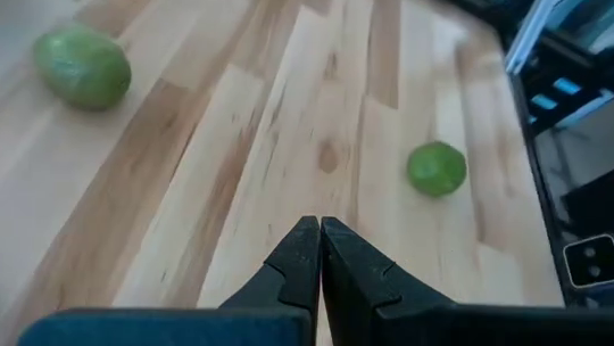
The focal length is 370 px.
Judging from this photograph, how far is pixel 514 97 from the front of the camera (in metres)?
0.516

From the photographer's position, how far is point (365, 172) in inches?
12.86

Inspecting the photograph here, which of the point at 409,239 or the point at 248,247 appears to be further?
the point at 409,239

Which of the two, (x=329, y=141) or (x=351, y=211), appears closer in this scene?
(x=351, y=211)

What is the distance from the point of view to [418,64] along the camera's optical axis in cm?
45.8

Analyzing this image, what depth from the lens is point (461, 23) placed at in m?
0.570

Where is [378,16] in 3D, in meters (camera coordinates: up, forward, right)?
(0.202, 0.479, 0.091)

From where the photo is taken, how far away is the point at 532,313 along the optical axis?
0.036 m

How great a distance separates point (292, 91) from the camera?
0.342 meters

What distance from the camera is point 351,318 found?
2.83 inches

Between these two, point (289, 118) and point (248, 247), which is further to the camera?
point (289, 118)

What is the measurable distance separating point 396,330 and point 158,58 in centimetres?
30.4

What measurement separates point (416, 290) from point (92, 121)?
0.253 meters

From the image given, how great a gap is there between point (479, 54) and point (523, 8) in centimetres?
12.4

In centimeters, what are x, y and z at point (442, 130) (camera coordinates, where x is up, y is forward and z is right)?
(4.6, 40.6, 14.7)

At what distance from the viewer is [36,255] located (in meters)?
0.193

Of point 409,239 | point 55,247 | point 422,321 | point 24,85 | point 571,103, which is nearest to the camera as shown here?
point 422,321

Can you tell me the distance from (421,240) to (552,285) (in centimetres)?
14.5

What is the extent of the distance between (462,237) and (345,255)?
288 mm

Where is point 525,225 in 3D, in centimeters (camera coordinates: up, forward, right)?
(-5.3, 37.9, 21.9)

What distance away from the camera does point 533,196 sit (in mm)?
412

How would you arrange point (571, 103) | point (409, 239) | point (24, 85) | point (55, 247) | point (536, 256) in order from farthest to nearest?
point (571, 103) → point (536, 256) → point (409, 239) → point (24, 85) → point (55, 247)

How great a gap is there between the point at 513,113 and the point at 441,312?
52.6cm
